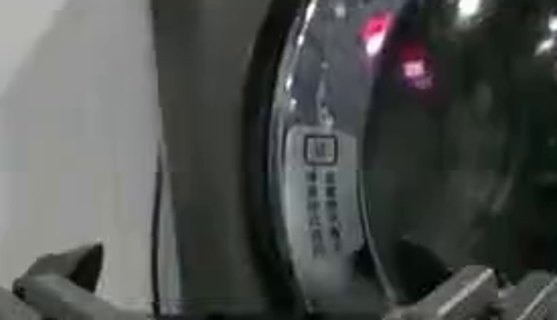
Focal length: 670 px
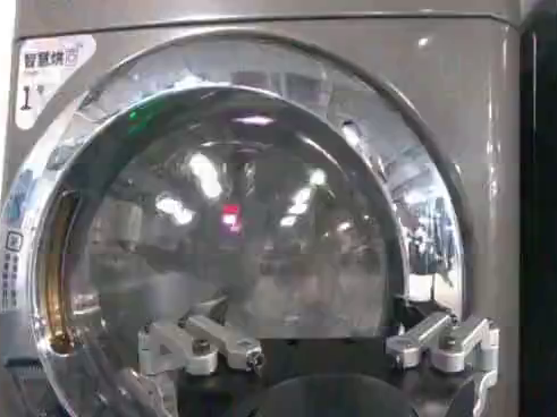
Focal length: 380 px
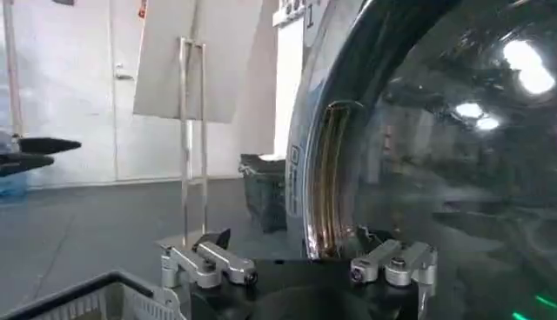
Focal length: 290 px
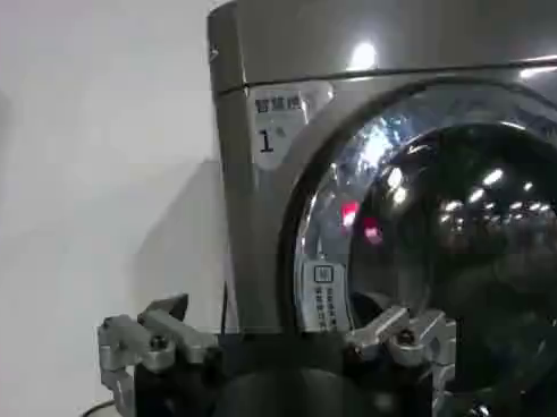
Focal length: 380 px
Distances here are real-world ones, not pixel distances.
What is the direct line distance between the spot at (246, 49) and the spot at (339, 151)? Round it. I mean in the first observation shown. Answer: 11 cm.
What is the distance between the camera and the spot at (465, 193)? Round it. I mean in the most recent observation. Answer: 59 cm.
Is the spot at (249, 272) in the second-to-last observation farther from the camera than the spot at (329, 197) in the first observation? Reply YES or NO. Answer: NO.
